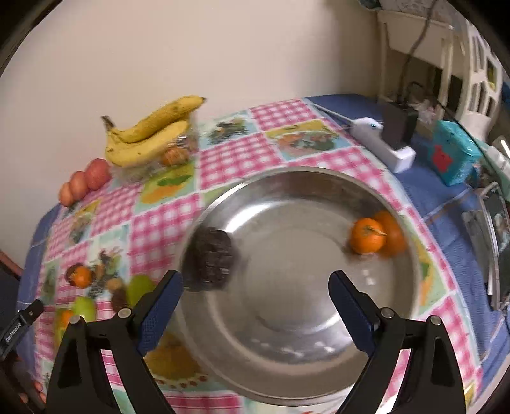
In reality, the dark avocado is 1.5 inches wide.
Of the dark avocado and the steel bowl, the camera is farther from the dark avocado.
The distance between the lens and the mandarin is 6.2 inches.
